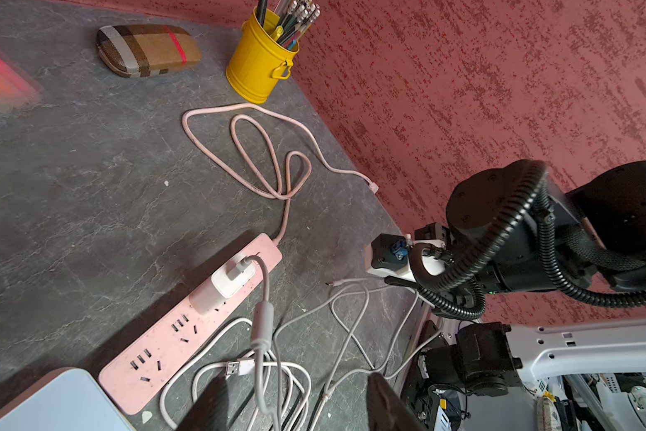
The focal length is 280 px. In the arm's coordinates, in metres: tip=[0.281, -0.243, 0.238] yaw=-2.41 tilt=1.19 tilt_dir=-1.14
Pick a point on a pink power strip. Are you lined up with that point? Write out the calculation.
Pink power strip: pixel (135, 375)
Going straight down, the gripper lands at: (146, 423)
Error right in the image ≈ -0.023 m
Error up in the image ≈ 0.030 m
Image right, in the arm's axes = (cos(yaw), sin(yaw)) = (cos(-2.41), sin(-2.41)) = (-0.744, -0.668)
Image up, in the arm's axes = (-sin(yaw), cos(yaw)) = (0.668, -0.744)
Move = error right · image right + error up · image up = -0.023 · (-0.744, -0.668) + 0.030 · (0.668, -0.744) = (0.037, -0.007) m
Target = tip + move = (0.281, -0.243) + (0.037, -0.007) = (0.318, -0.250) m
Length of the move = √(0.037² + (-0.007)²) = 0.038 m
Lined up (within 0.02 m)? 0.038 ≥ 0.02, so no
